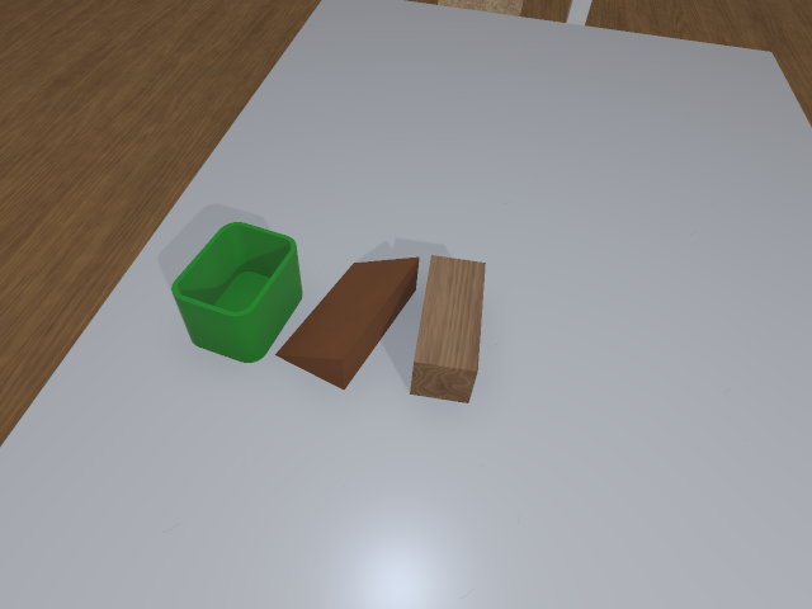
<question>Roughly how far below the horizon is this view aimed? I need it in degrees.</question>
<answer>approximately 50 deg</answer>
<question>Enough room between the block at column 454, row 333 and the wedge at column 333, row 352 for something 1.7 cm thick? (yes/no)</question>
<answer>no</answer>
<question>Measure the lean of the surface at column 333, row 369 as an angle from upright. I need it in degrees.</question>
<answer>approximately 0 deg</answer>
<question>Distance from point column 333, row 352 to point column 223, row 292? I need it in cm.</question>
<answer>approximately 14.3 cm</answer>
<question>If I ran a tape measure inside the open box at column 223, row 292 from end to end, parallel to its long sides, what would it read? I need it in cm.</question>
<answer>approximately 8.8 cm</answer>
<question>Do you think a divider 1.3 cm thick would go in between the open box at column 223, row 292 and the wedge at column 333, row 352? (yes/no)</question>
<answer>no</answer>
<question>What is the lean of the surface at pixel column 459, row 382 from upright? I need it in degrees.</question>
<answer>approximately 0 deg</answer>
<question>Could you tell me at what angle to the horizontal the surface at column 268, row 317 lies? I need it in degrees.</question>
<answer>approximately 90 deg</answer>
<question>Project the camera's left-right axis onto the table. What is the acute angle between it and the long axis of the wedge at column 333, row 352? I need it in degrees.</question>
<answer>approximately 62 deg</answer>
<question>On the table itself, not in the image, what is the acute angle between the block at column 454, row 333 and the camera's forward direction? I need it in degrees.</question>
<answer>approximately 4 deg</answer>
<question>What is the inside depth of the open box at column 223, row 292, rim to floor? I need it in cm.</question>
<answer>approximately 5.9 cm</answer>
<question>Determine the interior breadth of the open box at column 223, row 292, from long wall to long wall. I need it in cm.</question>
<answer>approximately 6.4 cm</answer>
